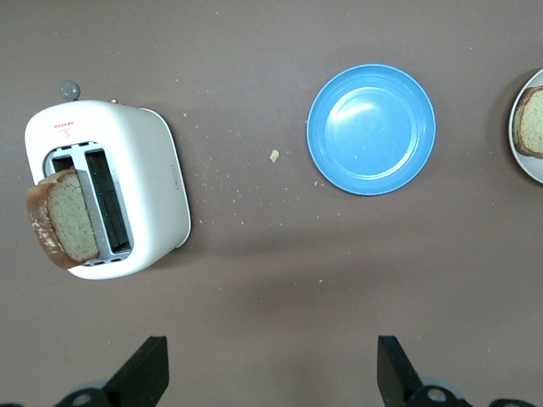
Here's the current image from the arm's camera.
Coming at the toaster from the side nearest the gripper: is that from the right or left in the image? right
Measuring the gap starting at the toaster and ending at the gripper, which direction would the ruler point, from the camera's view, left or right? right
